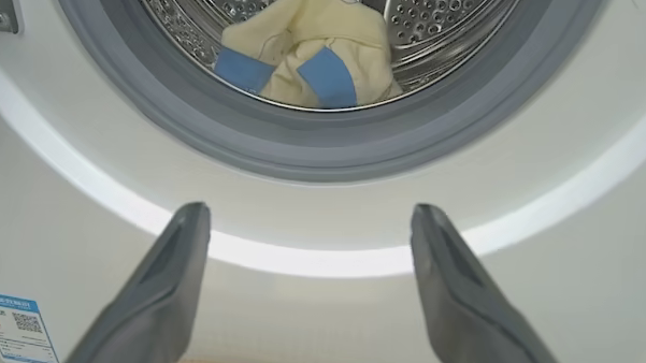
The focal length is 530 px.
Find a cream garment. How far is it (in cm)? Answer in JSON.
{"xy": [315, 22], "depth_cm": 43.8}
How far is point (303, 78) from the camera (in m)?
0.433
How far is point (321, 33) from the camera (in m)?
0.436
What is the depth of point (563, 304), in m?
0.393
